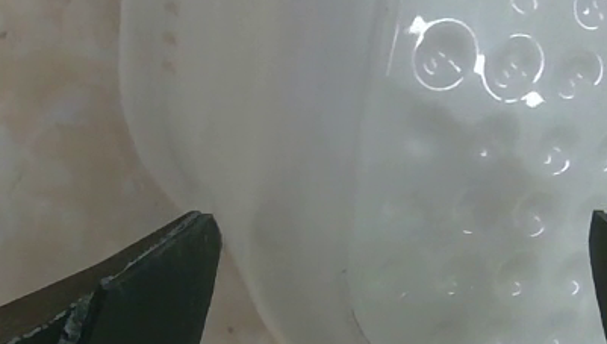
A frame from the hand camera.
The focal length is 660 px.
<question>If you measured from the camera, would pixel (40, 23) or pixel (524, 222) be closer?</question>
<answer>pixel (524, 222)</answer>
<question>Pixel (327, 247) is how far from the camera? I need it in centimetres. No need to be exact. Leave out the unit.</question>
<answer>14</answer>
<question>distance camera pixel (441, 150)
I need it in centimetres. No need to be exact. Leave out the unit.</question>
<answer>14</answer>
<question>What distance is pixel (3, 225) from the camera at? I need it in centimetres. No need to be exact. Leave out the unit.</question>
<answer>29</answer>
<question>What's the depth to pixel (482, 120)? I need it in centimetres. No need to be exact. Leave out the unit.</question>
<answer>14</answer>
